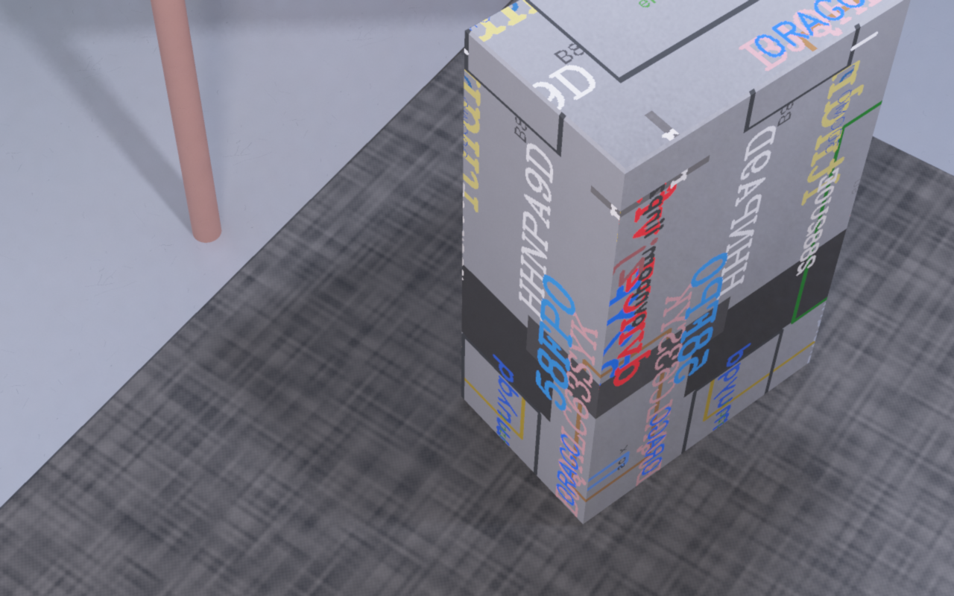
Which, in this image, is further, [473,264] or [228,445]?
[228,445]

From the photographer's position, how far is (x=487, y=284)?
1.756 feet

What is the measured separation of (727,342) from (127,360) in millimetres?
1164

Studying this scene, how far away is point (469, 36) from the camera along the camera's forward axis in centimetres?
46.4

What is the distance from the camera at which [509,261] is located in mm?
515

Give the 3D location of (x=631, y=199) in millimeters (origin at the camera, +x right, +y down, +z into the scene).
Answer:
(38, -25, 446)

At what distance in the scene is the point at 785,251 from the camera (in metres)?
0.533

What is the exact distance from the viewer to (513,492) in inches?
22.78

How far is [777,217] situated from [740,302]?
0.035 meters

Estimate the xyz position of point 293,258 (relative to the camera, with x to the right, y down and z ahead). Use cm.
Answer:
(-6.5, -1.4, 63.5)

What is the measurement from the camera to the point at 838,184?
0.525 m

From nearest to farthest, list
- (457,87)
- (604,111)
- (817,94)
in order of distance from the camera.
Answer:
(604,111)
(817,94)
(457,87)

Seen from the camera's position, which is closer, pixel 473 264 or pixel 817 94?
pixel 817 94

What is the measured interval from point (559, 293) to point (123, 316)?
4.023 ft

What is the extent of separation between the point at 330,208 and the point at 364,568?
14.7 cm

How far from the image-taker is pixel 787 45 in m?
0.461

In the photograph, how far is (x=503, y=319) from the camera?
539mm
